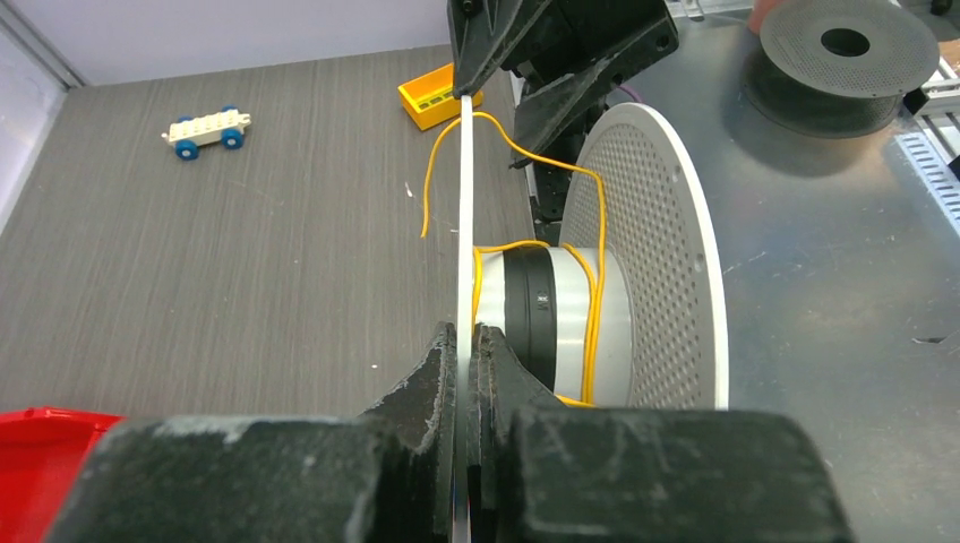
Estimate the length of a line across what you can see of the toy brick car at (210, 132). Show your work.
Actual size ≈ 11.4 cm
Edges: (168, 143), (250, 122)
Size in the image = √((250 − 168)² + (143 − 122)²) = 85 px
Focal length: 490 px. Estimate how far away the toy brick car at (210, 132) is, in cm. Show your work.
Depth = focal length × actual size ÷ size in the image = 490 × 11.4 ÷ 85 = 65.7 cm
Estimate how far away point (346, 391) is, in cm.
51.2
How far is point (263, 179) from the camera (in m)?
0.664
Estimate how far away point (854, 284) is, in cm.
52.6
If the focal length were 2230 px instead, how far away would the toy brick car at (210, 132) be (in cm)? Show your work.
Depth = focal length × actual size ÷ size in the image = 2230 × 11.4 ÷ 85 = 299.1 cm
